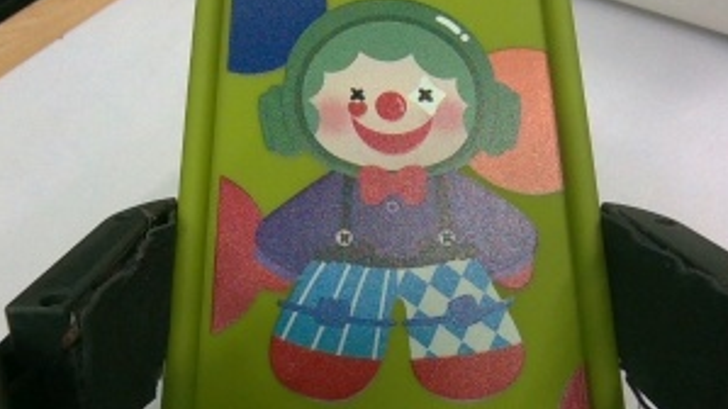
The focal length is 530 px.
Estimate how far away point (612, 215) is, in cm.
8.7
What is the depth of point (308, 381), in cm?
8.1
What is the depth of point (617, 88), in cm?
22.1
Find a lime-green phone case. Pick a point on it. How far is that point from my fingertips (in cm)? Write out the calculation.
Where the fingertips would meet: at (381, 249), depth ≈ 11.4 cm
Lime-green phone case: at (395, 373), depth ≈ 8.2 cm
Forward = object depth - fingertip depth = 8.2 - 11.4 = -3.2 cm
Right of the fingertips ≈ 0.0 cm
Down from the fingertips ≈ 1.7 cm
Total distance = √(forward² + right² + down²) = √((-3.2)² + 0.0² + 1.7²) = 3.6 cm
